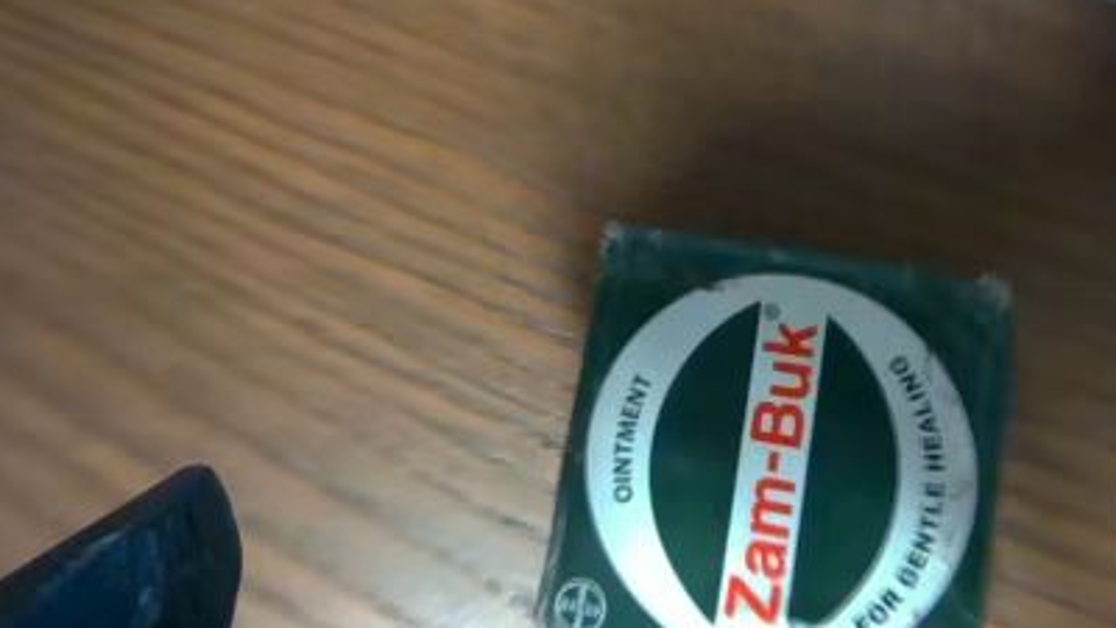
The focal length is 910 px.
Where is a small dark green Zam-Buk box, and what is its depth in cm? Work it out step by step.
Position in the image: (768, 537)
Edge pixels: (570, 435), (992, 500)
Size in pixels = √((992 - 570)² + (500 - 435)²) = 427 px
Real size ≈ 6.1 cm
Depth = focal length × real size / size in pixels = 910 × 6.1 / 427 = 13.0 cm
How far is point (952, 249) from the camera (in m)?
0.157
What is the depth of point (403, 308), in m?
0.168
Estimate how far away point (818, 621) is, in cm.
12.7
